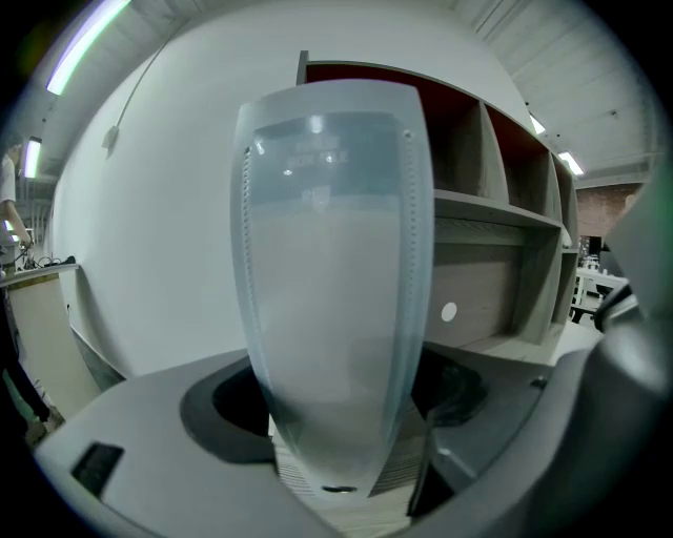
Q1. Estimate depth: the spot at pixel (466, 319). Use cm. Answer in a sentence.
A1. The spot at pixel (466, 319) sits about 34.3 cm away.

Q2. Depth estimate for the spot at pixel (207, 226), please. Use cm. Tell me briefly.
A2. Close to 28.6 cm.

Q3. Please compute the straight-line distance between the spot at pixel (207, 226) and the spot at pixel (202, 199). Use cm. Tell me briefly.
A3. Around 6.8 cm, point to point.

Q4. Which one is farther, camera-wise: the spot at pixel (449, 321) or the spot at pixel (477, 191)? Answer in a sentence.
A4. My answer is the spot at pixel (449, 321).

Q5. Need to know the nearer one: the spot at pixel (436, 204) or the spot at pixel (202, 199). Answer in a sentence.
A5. The spot at pixel (436, 204) is closer to the camera.

